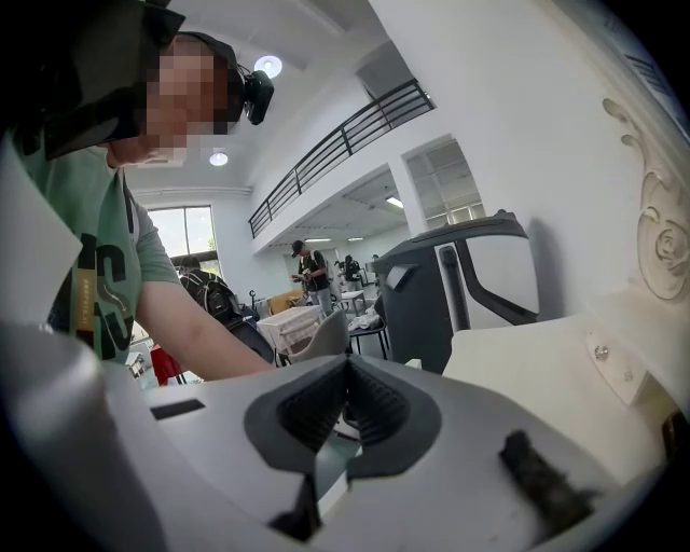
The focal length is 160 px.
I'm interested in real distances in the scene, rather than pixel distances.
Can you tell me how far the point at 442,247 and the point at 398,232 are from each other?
16.497 ft

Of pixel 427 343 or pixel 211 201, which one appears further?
pixel 211 201

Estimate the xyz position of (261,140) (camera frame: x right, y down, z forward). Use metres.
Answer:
(-2.411, -3.804, 3.382)

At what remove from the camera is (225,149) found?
10.193 feet

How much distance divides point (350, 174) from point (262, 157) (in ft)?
11.590

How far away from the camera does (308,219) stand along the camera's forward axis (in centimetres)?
407.6

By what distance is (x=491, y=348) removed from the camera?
0.293m

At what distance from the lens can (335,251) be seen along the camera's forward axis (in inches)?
231.71

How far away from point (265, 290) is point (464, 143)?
6.169m

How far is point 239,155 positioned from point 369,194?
401.3 centimetres

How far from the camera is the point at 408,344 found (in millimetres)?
696

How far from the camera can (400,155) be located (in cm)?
192.8

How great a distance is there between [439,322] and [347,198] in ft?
11.618

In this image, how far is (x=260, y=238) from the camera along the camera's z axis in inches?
188.02

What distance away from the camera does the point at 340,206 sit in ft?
12.324

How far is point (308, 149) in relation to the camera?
305.5cm

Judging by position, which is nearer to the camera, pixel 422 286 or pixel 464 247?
pixel 464 247

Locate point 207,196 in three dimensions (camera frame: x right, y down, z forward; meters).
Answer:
(-4.546, -2.623, 3.939)

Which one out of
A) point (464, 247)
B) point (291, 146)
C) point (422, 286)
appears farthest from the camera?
point (291, 146)

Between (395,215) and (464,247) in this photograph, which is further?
(395,215)

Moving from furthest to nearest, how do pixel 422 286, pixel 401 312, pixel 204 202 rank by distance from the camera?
pixel 204 202 > pixel 401 312 > pixel 422 286

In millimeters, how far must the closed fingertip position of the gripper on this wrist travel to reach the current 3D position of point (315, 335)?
816

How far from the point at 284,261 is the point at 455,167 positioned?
5.989 m

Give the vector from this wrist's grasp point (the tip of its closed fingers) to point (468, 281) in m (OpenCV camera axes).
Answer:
(0.424, -0.039, 0.385)

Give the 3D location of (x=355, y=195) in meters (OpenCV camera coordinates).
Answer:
(0.148, -1.850, 3.415)

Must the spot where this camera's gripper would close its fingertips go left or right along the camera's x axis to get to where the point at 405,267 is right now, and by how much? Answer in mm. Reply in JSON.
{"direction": "right", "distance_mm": 231}

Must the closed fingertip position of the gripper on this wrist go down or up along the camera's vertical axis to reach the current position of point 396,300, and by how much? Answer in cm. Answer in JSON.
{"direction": "down", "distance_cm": 4.5}
